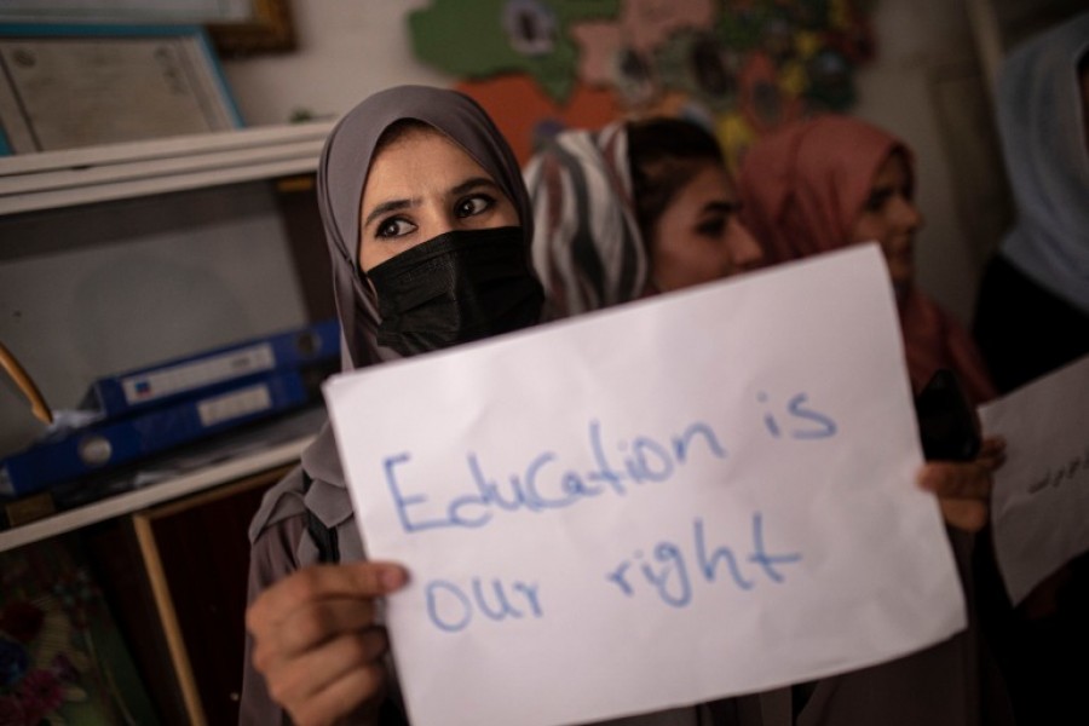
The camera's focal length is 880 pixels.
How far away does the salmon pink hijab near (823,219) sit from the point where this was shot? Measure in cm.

119.9 cm

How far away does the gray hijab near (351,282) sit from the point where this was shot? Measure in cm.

76.7 cm

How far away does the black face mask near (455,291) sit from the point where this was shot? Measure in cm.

69.2 cm

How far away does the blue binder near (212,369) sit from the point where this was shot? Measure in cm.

86.1 cm

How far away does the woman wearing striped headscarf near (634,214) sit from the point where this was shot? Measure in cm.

108.9 cm

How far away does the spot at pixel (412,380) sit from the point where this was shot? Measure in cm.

53.5 cm

